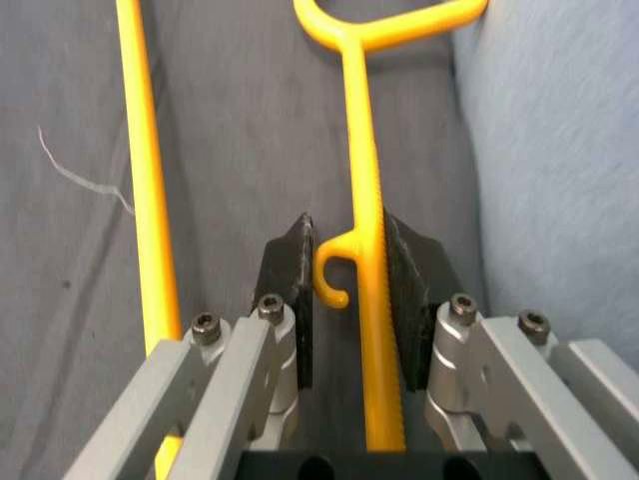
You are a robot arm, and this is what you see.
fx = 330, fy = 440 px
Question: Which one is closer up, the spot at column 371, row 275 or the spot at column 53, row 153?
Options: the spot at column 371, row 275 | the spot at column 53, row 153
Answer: the spot at column 371, row 275

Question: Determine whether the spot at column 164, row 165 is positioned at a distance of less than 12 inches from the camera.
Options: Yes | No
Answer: Yes

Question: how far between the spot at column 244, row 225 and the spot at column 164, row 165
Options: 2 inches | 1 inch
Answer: 2 inches

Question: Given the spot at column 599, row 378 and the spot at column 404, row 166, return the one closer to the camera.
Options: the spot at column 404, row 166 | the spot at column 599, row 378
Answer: the spot at column 599, row 378

